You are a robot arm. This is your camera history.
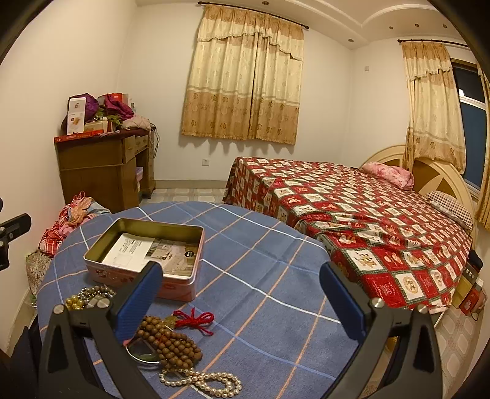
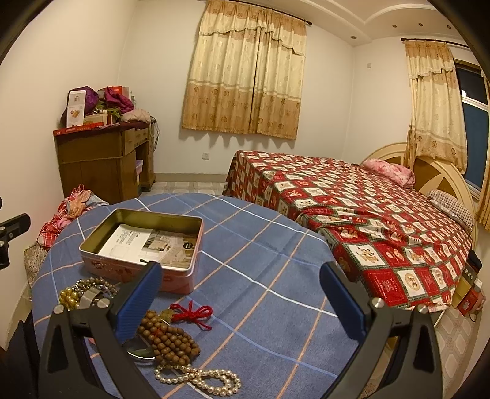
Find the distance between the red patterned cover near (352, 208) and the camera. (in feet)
The camera is 1.9ft from the red patterned cover near (352, 208).
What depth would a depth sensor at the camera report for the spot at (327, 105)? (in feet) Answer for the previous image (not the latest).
Maybe 7.6ft.
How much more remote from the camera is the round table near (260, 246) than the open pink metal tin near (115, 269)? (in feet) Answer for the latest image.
About 0.5ft further away.
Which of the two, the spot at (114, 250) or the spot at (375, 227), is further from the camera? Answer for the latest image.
I'd go with the spot at (375, 227).
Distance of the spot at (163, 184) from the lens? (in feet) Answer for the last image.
7.4ft from the camera.
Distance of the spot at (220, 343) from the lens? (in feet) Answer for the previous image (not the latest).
The camera is 0.6ft from the spot at (220, 343).
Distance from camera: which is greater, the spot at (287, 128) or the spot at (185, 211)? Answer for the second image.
The spot at (287, 128) is farther.
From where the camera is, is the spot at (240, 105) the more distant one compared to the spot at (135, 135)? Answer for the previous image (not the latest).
Yes.
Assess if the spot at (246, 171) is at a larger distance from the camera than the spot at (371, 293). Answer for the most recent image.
Yes.
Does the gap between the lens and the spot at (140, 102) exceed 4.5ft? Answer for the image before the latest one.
Yes.
